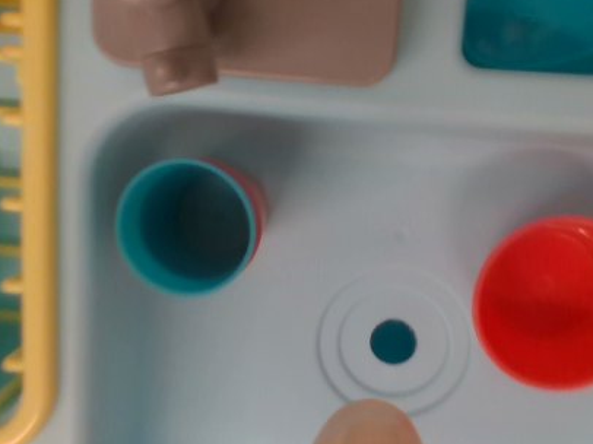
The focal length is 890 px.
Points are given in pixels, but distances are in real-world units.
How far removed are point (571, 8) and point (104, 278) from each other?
0.171 m

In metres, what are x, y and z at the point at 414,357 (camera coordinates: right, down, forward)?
(0.045, 0.052, 0.337)

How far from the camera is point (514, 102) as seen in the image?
26.1 cm

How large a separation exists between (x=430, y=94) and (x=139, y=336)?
14.3 cm

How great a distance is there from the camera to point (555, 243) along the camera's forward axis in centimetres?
31.9

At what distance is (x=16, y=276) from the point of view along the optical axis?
0.924 ft

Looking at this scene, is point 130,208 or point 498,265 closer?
point 130,208

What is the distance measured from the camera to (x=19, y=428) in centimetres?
28.3

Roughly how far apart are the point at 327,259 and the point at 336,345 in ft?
0.111

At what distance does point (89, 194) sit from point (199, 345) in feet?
0.290

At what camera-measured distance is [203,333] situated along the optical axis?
342 millimetres

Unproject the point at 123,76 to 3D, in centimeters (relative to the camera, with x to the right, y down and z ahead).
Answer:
(-5.0, -4.2, 26.8)

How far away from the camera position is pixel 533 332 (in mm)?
325

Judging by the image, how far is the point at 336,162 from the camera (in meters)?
0.328

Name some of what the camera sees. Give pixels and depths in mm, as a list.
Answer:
- red mug [564, 303]: 322 mm
- yellow rack [29, 212]: 271 mm
- faucet [159, 8]: 212 mm
- teal cup [186, 227]: 325 mm
- drain [393, 342]: 337 mm

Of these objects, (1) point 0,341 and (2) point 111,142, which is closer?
(2) point 111,142

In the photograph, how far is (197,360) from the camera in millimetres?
343

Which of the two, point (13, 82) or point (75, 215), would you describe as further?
point (13, 82)
